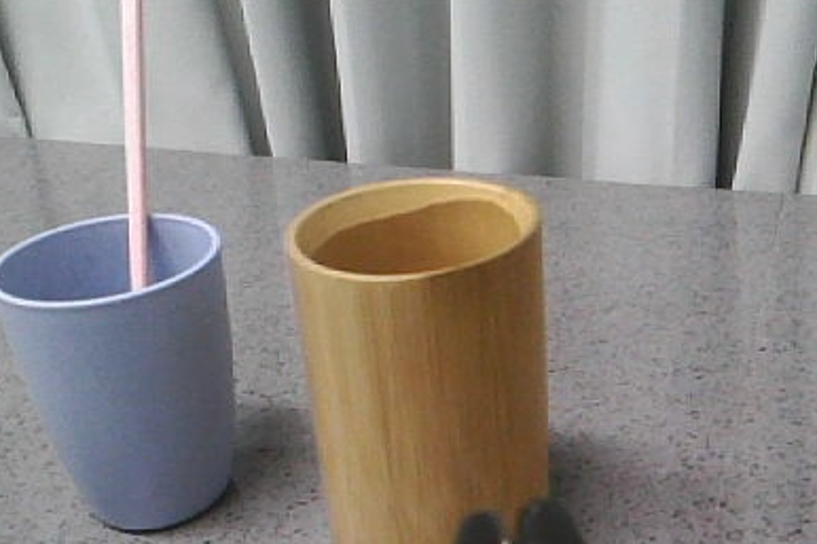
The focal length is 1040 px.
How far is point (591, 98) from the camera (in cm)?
71.6
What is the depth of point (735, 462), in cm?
42.3
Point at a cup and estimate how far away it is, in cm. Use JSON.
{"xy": [125, 369], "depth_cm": 35.3}
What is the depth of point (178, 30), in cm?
75.9
